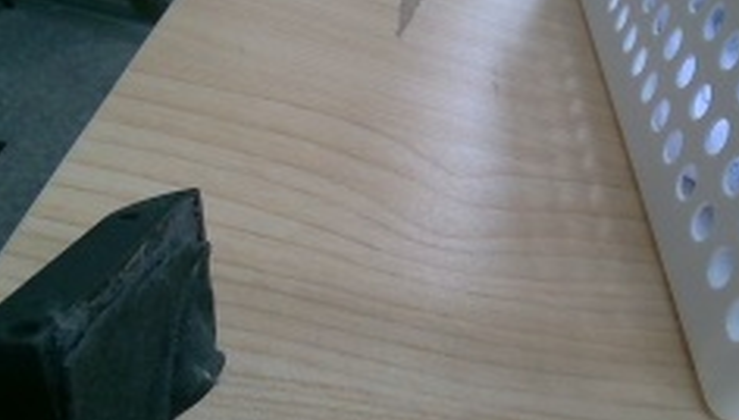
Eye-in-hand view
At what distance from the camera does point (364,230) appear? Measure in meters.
0.165 meters
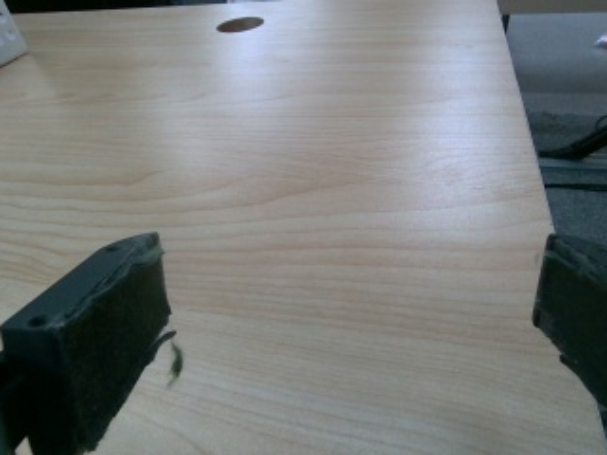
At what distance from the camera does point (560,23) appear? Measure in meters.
1.978 meters
